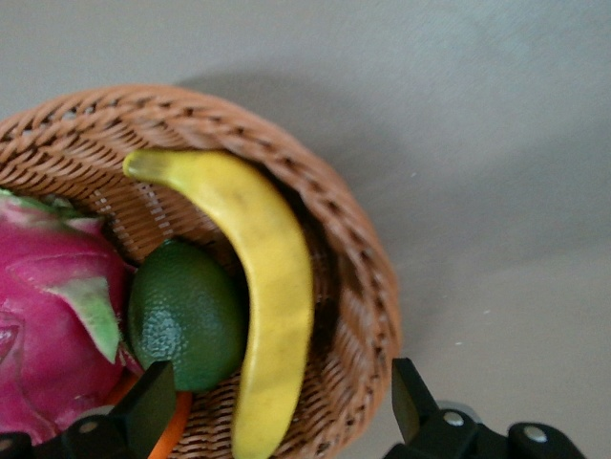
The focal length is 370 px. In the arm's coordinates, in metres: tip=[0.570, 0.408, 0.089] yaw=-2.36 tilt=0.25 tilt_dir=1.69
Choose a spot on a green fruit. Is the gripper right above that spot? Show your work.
Green fruit: pixel (187, 319)
Where the gripper would land: (296, 324)
Gap right in the picture ≈ -0.054 m
Gap up in the picture ≈ 0.007 m
Picture right, in the arm's axes = (cos(yaw), sin(yaw)) = (cos(-2.36), sin(-2.36)) = (-0.710, -0.704)
Picture up, in the arm's axes = (-sin(yaw), cos(yaw)) = (0.704, -0.710)
Move = gap right · picture right + gap up · picture up = -0.054 · (-0.710, -0.704) + 0.007 · (0.704, -0.710) = (0.043, 0.033) m
Goal = tip + move = (0.570, 0.408) + (0.043, 0.033) = (0.613, 0.441) m
Length of the move = √(0.043² + 0.033²) = 0.054 m
Lined up (within 0.02 m)? 0.054 ≥ 0.02, so no
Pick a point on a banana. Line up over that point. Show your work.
Banana: pixel (220, 182)
Where the gripper would land: (296, 324)
Gap right in the picture ≈ -0.038 m
Gap up in the picture ≈ 0.074 m
Picture right, in the arm's axes = (cos(yaw), sin(yaw)) = (cos(-2.36), sin(-2.36)) = (-0.710, -0.704)
Picture up, in the arm's axes = (-sin(yaw), cos(yaw)) = (0.704, -0.710)
Move = gap right · picture right + gap up · picture up = -0.038 · (-0.710, -0.704) + 0.074 · (0.704, -0.710) = (0.079, -0.026) m
Goal = tip + move = (0.570, 0.408) + (0.079, -0.026) = (0.649, 0.382) m
Length of the move = √(0.079² + (-0.026)²) = 0.083 m
Lined up before moving (within 0.02 m)? 0.083 ≥ 0.02, so no
